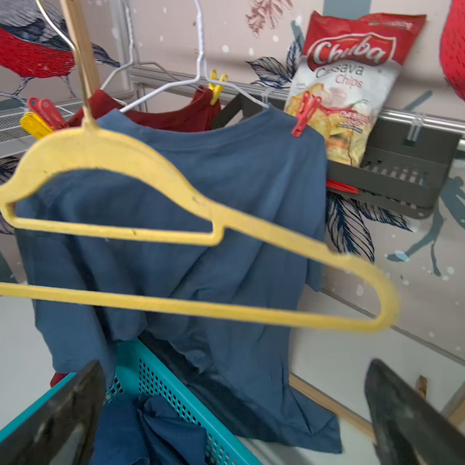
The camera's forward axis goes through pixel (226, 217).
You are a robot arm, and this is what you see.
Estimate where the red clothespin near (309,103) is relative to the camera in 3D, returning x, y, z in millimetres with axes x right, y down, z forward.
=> 103, -138, 368
